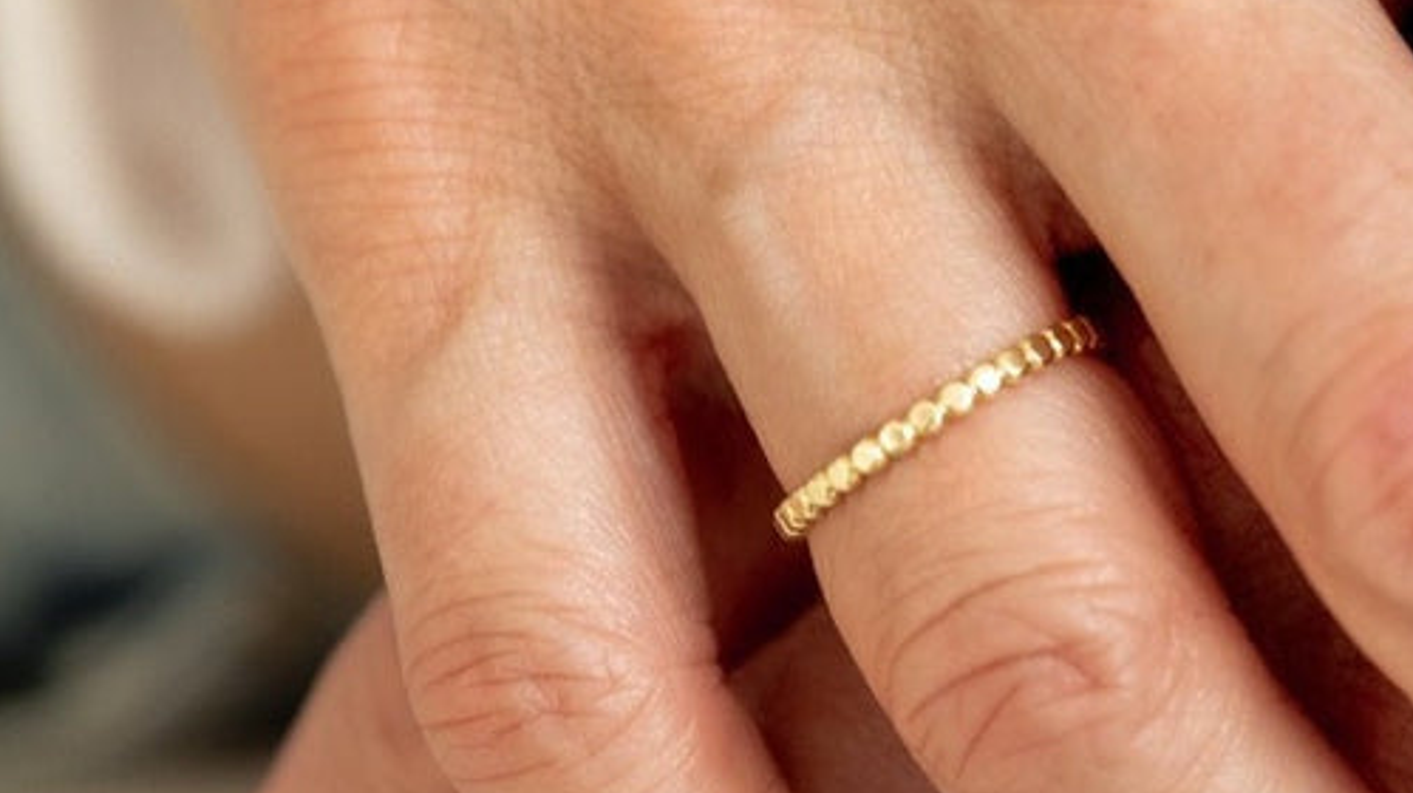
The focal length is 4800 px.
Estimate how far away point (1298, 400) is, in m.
0.23
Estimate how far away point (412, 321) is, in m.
0.26
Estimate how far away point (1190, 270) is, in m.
0.23
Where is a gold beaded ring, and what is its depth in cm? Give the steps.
Location: (930, 420)
Opposite edges: (771, 522), (1085, 321)
Size in the image = sqrt((1085 - 771)^2 + (522 - 321)^2) = 373 px
True size: about 1.9 cm
Depth = focal length * true size / size in the image = 4800 * 1.9 / 373 = 24.5 cm
